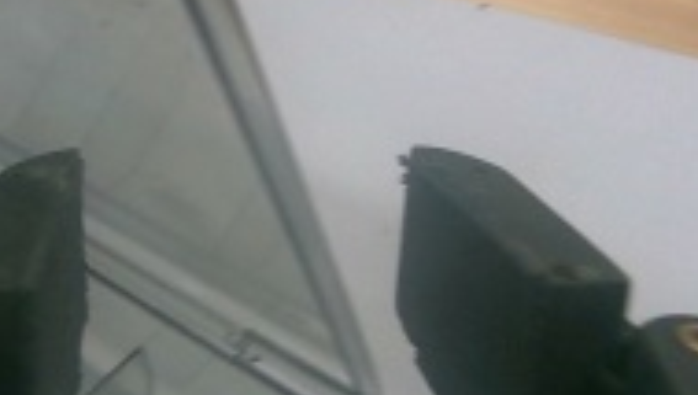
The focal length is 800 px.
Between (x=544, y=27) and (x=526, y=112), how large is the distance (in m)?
0.05

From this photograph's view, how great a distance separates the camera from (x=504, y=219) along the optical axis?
0.299 feet

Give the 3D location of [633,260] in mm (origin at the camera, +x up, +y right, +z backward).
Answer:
(-17, 75, -235)

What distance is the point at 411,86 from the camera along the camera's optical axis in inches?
11.82

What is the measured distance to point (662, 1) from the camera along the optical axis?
1.217 ft

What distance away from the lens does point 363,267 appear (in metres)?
0.23

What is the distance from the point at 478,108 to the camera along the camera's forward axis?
0.945 feet

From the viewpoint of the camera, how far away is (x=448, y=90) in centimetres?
29.8

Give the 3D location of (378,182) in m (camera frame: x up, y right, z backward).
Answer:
(0.005, 0.008, -0.263)

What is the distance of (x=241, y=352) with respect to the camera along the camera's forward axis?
16.0 cm

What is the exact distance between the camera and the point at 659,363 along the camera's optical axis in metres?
0.07

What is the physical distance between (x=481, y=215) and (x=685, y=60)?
0.24m

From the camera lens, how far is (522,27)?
12.78 inches

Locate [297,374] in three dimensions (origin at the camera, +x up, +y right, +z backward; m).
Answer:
(-0.034, -0.010, -0.156)
